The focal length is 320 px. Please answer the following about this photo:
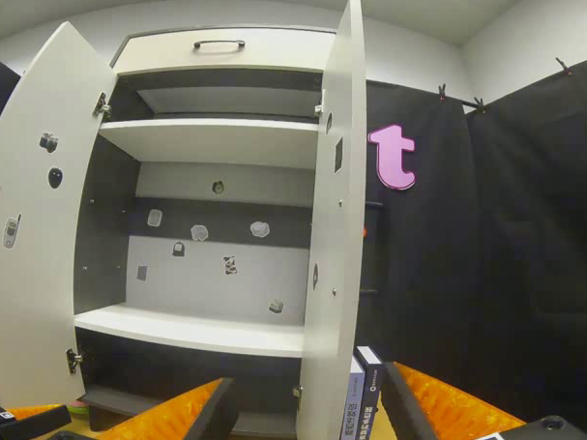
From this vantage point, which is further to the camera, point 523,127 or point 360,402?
point 523,127

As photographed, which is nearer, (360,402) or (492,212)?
(360,402)

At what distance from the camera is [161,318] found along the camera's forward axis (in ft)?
2.057

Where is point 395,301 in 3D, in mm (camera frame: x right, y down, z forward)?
(355, 317, 1003)

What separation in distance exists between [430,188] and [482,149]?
362 millimetres

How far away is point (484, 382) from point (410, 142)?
3.677 feet

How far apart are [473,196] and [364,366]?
89.3 centimetres

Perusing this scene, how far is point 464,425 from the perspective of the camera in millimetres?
72

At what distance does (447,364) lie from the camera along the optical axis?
38.13 inches

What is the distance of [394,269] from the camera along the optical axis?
1.026m

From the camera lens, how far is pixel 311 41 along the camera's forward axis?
62.1 centimetres

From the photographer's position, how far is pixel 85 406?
47.8 cm

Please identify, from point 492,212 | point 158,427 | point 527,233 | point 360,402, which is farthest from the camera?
point 492,212

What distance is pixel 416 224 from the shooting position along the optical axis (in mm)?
1067

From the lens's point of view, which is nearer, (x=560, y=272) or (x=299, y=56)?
(x=299, y=56)

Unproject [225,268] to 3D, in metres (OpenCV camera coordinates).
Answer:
(-0.181, 0.144, 0.801)

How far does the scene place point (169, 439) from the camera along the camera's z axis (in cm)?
7.6

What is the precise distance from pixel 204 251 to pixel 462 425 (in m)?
0.788

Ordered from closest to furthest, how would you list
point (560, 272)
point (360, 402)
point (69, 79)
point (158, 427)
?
1. point (158, 427)
2. point (69, 79)
3. point (360, 402)
4. point (560, 272)

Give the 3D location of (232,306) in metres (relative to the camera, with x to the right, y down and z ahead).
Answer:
(-0.164, 0.258, 0.785)

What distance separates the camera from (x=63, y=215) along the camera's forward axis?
453 mm

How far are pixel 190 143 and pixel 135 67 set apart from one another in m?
0.262

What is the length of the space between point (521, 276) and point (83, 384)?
135.1cm
